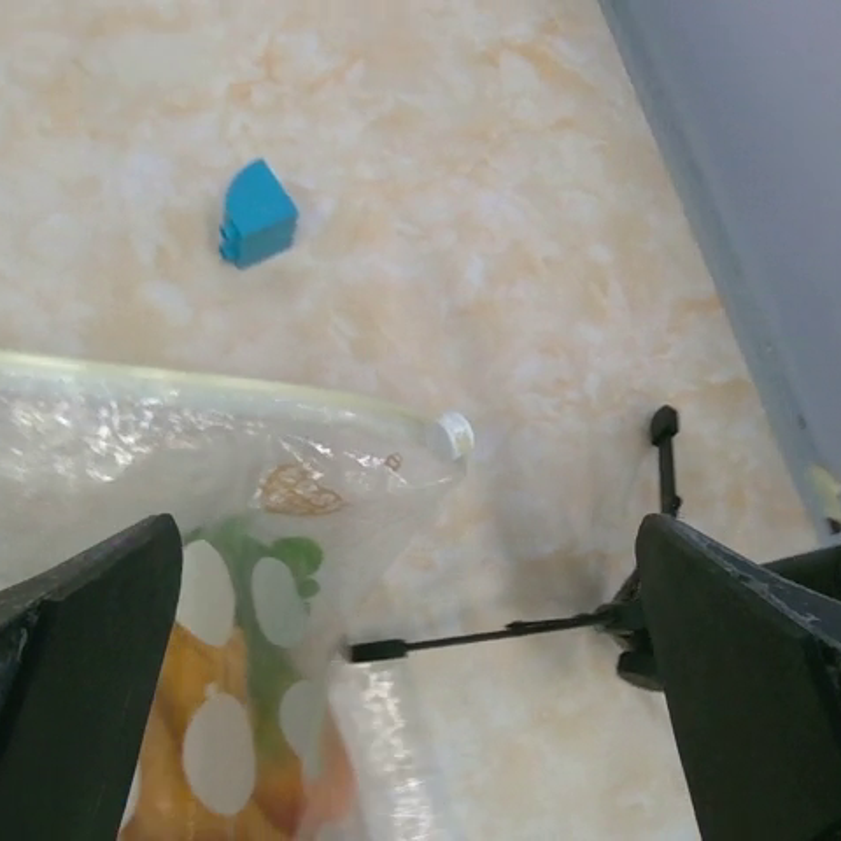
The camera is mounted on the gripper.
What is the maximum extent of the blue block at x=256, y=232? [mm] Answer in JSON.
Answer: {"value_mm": 44}
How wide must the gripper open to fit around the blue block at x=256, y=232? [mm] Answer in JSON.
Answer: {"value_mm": 31}
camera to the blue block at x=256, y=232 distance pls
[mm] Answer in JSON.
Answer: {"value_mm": 334}
